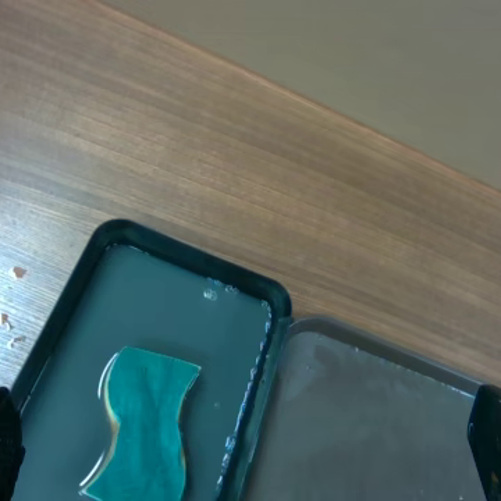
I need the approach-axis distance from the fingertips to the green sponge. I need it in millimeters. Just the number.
209
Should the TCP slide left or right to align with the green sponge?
left
